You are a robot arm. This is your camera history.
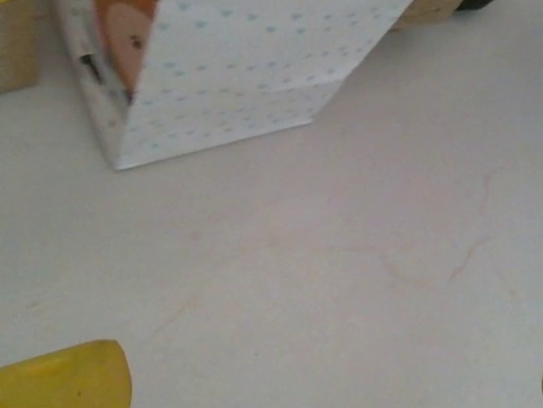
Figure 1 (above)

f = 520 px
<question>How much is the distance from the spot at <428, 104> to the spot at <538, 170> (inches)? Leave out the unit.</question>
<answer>4</answer>
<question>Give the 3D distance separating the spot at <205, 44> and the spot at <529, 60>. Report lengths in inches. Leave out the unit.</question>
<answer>13</answer>
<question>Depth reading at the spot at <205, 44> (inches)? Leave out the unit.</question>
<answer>7</answer>
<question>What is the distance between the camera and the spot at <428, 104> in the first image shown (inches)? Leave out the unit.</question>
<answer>13</answer>
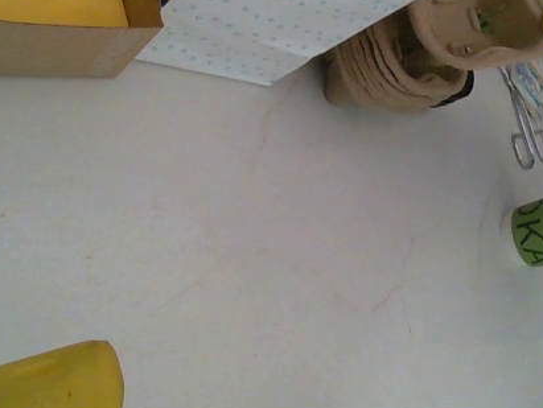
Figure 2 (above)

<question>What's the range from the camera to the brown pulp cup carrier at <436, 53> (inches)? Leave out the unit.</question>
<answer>12</answer>
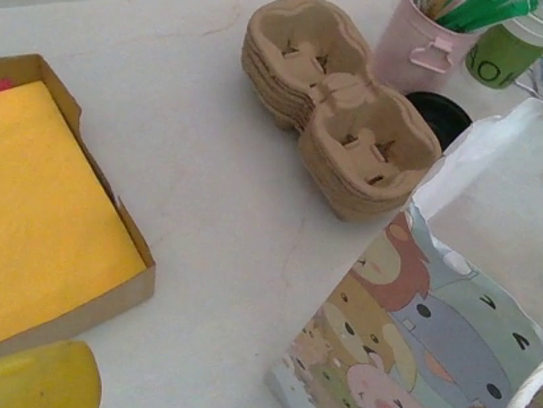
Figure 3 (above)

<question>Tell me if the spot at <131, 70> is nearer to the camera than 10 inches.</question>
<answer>no</answer>
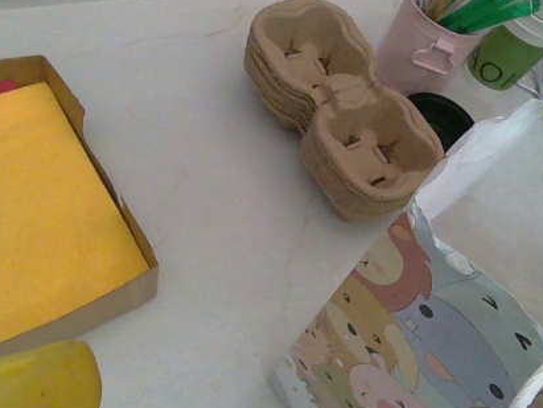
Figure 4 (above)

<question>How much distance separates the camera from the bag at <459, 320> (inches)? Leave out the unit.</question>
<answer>7</answer>
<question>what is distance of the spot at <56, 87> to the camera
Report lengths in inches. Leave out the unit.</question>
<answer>17</answer>
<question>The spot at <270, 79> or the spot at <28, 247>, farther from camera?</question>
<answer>spot at <270, 79></answer>
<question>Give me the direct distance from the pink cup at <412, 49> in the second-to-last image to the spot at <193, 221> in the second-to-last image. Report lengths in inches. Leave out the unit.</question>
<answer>11</answer>
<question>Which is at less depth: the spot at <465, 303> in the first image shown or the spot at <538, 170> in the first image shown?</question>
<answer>spot at <465, 303> in the first image shown</answer>
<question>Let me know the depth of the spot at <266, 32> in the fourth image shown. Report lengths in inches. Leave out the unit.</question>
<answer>18</answer>
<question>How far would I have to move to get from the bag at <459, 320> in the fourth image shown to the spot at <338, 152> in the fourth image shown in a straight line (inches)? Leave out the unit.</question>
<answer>10</answer>
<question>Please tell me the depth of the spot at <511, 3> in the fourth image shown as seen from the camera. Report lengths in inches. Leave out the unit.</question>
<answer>16</answer>
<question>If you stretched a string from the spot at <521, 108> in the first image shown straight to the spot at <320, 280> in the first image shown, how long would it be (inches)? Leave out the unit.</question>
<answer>9</answer>
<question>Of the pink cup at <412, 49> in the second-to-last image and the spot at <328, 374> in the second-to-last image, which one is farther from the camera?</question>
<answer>pink cup at <412, 49> in the second-to-last image</answer>
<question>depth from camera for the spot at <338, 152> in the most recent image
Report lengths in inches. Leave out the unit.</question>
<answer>16</answer>
